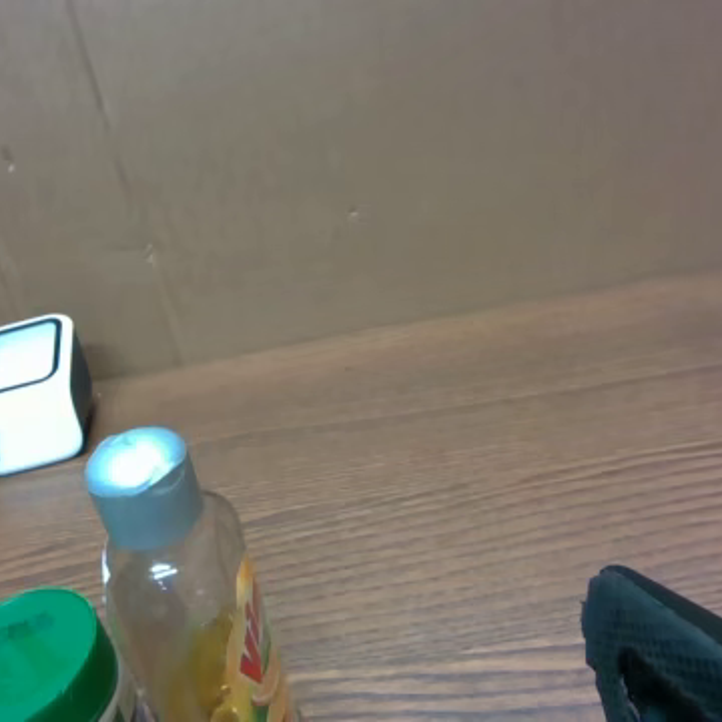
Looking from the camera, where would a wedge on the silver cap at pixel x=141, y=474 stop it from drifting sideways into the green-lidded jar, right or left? Left.
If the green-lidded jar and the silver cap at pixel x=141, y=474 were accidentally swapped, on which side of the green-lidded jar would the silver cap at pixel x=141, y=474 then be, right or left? Left.
